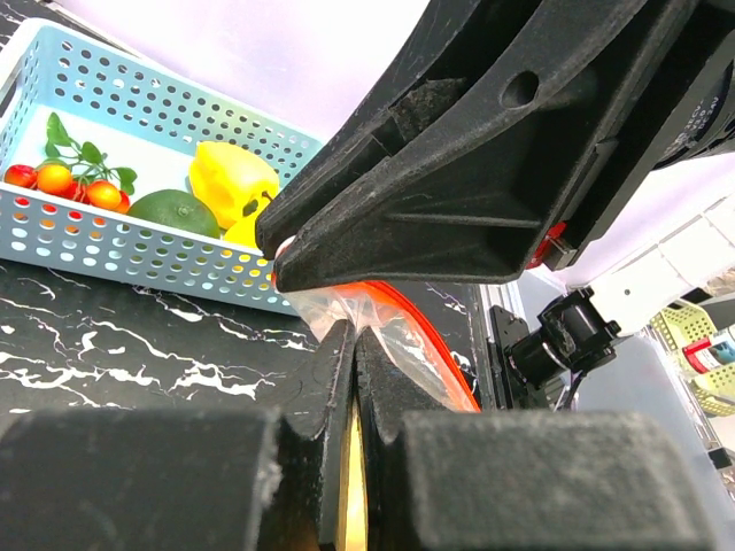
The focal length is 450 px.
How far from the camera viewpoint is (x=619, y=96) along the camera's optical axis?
0.11 meters

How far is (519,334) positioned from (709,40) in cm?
57.4

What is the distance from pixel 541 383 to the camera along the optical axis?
22.46 inches

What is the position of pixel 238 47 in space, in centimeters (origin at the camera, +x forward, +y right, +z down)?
(61.2, -16.6, -31.7)

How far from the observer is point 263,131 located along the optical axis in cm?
49.6

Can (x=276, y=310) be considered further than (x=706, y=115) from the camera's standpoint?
Yes

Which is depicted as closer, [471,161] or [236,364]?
[471,161]

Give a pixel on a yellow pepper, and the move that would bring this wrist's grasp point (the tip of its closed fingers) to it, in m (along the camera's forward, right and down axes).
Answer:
(230, 184), offset (0.271, -0.119, -0.107)

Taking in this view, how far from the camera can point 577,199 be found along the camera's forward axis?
0.14 m

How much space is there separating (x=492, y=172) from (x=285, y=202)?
61 mm

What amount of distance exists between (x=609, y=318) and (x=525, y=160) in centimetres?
42.7

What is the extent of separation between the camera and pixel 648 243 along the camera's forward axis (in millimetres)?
481

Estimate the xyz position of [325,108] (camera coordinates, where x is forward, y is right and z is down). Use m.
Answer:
(0.660, -0.050, -0.250)

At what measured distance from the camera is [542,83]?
101mm

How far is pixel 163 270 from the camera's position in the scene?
0.35m

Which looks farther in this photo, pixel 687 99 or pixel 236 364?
pixel 236 364

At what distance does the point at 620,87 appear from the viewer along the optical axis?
0.11 m

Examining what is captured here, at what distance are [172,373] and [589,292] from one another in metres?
0.43
